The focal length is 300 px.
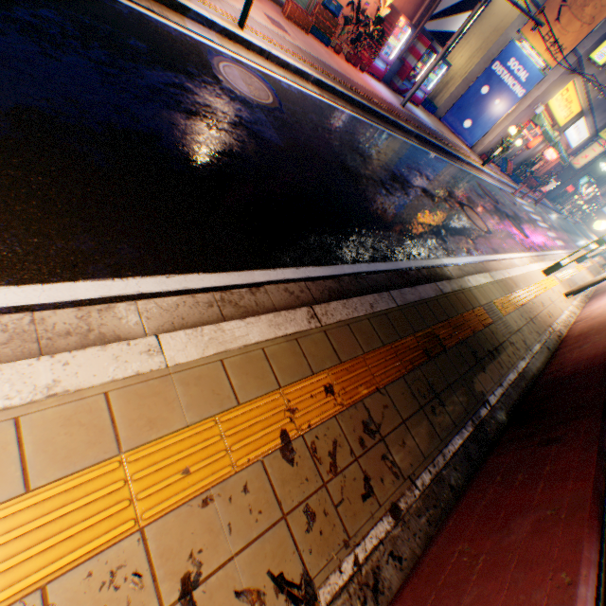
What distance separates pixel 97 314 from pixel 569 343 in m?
7.66

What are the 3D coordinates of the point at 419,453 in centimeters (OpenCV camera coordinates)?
(100, 128, 258)

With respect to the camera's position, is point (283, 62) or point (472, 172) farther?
point (472, 172)

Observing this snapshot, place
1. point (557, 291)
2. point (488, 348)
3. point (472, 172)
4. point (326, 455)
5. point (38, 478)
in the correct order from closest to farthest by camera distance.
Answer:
1. point (38, 478)
2. point (326, 455)
3. point (488, 348)
4. point (557, 291)
5. point (472, 172)

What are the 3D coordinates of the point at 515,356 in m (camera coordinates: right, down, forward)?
(3.43, 0.86, 4.88)

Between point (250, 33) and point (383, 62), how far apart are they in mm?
8370

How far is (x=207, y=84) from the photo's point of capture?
15.3ft

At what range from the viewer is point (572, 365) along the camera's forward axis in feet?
14.4

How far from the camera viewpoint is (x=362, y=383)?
265 centimetres

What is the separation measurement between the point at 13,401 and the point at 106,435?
1.38 feet

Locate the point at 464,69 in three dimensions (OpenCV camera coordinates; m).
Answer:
(8.82, -12.75, 16.55)

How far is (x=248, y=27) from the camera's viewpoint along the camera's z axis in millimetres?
6746

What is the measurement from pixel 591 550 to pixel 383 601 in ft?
3.59

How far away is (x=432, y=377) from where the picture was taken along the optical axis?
3.29 m

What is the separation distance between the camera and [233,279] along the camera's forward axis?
110 inches

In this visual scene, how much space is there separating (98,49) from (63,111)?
151 cm

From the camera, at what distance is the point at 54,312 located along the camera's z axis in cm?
184

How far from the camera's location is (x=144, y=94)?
3.61m

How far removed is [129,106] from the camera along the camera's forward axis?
3.32 metres

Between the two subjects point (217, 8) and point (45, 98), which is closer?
point (45, 98)

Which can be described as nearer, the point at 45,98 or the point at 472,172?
the point at 45,98

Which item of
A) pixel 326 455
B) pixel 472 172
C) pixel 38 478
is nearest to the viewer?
pixel 38 478

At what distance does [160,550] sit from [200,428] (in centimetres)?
54
